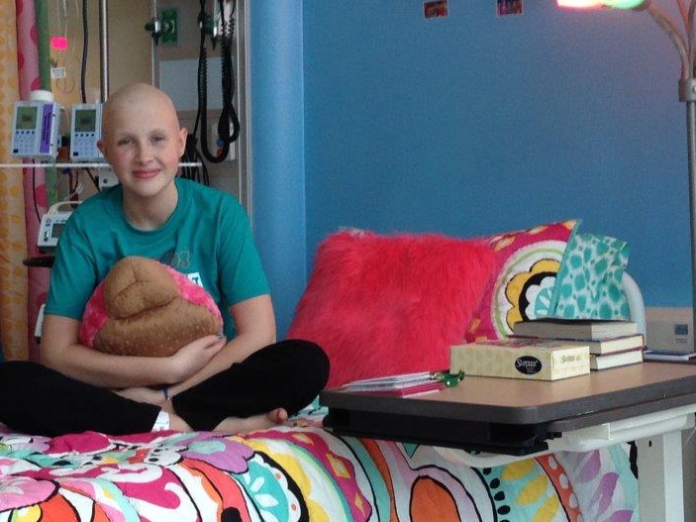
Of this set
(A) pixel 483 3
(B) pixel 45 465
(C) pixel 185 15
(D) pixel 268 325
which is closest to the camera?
(B) pixel 45 465

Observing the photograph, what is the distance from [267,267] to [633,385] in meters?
1.89

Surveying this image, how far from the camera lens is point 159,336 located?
2.56m

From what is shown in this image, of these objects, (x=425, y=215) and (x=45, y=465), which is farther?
(x=425, y=215)

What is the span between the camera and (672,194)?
3039 millimetres

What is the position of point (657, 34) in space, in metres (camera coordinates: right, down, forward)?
(0.72, -0.53, 3.06)

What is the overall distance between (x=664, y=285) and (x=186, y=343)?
45.3 inches

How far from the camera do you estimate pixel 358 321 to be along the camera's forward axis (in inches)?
112

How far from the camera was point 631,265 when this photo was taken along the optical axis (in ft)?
10.2

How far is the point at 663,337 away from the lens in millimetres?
2962

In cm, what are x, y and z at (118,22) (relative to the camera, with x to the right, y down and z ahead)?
(-73, -76, 415)

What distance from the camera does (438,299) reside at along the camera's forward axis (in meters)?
2.79

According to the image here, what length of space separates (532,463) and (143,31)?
220 centimetres

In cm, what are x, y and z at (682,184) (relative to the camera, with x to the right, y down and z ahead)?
(77, -18, 302)

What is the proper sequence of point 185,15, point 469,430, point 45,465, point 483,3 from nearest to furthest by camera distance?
point 469,430
point 45,465
point 483,3
point 185,15

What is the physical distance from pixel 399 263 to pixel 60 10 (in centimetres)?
172

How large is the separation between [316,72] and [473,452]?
6.57ft

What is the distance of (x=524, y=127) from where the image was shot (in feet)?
10.8

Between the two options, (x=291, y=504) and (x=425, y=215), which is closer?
(x=291, y=504)

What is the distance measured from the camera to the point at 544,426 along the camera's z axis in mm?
1769

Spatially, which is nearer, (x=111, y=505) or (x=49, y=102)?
(x=111, y=505)

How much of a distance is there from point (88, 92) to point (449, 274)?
5.99ft

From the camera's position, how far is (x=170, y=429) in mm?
2450
